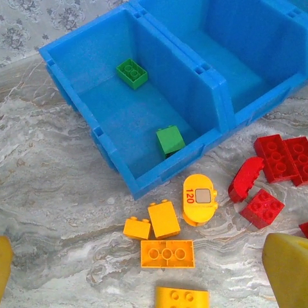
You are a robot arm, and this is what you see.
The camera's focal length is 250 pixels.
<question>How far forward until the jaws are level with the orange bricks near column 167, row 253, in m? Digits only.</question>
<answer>0.159</answer>
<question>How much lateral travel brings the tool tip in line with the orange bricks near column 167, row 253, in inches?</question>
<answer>1.6 right</answer>
